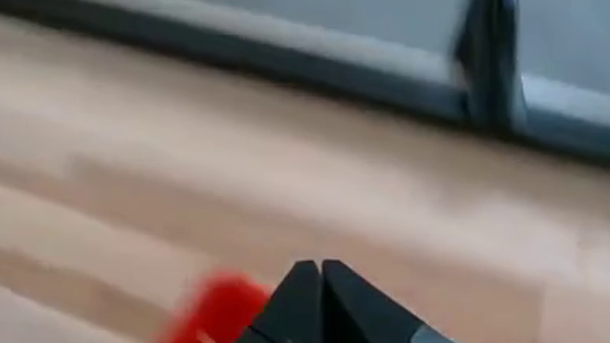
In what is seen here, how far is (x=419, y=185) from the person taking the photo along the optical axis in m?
0.252

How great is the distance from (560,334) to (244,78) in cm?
19.8

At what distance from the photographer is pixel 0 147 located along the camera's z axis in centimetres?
26.6

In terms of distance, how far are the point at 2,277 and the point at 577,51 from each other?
32.0cm

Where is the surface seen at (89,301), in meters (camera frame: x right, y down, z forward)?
(-0.097, 0.058, 0.221)

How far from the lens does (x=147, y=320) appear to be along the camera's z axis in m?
0.217

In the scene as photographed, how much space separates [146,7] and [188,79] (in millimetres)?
68

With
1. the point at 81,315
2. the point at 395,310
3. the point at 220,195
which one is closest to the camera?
the point at 395,310

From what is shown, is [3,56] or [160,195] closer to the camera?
[160,195]

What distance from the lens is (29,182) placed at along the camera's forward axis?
254mm

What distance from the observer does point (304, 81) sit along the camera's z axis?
0.286 metres

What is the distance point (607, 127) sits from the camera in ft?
0.880

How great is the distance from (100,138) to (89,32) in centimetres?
8.2

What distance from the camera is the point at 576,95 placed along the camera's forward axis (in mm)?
279

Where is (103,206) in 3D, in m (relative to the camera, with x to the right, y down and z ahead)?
(-0.100, 0.017, 0.247)

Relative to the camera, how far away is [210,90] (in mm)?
284

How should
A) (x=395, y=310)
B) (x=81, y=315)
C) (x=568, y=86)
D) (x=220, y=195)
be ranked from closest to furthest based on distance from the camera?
(x=395, y=310)
(x=81, y=315)
(x=220, y=195)
(x=568, y=86)

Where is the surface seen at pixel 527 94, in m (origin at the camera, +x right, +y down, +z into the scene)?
(0.116, -0.041, 0.280)

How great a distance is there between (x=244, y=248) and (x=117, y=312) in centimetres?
6.3

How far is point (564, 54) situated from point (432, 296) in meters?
0.164

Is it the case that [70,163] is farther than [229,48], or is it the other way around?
[229,48]

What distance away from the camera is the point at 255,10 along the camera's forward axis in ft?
1.038

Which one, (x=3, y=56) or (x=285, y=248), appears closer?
(x=285, y=248)
